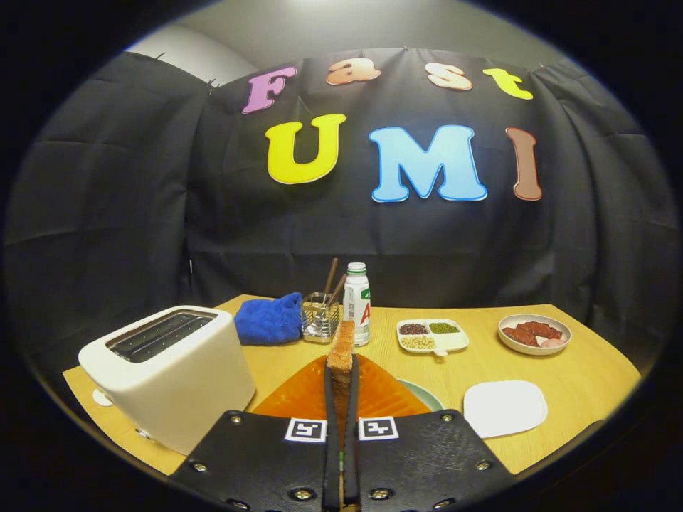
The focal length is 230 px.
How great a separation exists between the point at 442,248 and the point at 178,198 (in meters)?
1.160

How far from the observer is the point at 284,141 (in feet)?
2.606

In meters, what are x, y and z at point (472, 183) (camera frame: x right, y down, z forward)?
(0.415, -0.272, 0.629)

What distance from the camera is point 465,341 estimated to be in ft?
1.492

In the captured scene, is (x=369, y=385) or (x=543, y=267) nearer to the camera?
(x=369, y=385)

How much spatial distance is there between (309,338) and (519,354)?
1.671 ft

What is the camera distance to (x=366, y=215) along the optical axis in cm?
74.6

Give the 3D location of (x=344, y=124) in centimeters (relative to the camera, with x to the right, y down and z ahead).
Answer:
(1.0, -55.7, 72.8)

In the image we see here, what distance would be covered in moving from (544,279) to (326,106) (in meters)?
1.119

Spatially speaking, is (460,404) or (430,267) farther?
(430,267)

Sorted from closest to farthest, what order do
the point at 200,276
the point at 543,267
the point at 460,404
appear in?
the point at 460,404, the point at 543,267, the point at 200,276

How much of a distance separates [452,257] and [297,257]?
20.95 inches

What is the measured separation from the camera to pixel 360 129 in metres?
0.716

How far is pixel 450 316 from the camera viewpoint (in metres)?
0.636

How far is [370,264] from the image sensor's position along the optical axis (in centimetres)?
76.0

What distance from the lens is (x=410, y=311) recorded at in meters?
0.711

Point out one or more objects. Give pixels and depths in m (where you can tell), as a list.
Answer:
- orange plate (302,395): 0.090 m
- blue cloth (269,319): 0.526 m
- white toaster (170,366): 0.154 m
- wooden table (586,377)
- white tray (506,407): 0.214 m
- white bottle (357,304): 0.493 m

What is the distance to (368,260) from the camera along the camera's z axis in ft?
2.495
